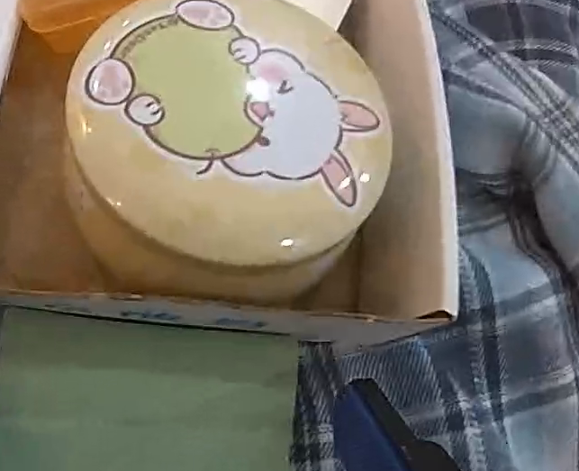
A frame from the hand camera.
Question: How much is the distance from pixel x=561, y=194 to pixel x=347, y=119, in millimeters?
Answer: 92 millimeters

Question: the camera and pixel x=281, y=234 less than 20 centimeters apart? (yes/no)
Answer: yes

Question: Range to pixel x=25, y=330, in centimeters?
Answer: 11.3 centimeters

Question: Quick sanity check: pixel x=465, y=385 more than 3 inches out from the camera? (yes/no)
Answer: yes

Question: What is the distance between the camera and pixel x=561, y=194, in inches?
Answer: 6.4 inches

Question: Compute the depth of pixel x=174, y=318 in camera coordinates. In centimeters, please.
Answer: 11.3 centimeters

